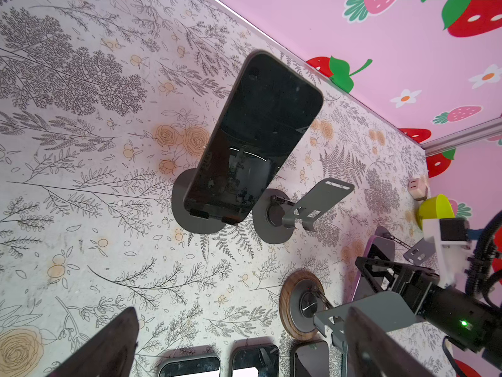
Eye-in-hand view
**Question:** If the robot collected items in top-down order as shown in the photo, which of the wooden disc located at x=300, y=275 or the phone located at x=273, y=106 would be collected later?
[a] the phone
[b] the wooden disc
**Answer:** b

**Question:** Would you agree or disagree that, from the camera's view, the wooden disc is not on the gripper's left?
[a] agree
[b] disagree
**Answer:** a

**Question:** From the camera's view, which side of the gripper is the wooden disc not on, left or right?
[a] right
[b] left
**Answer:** b

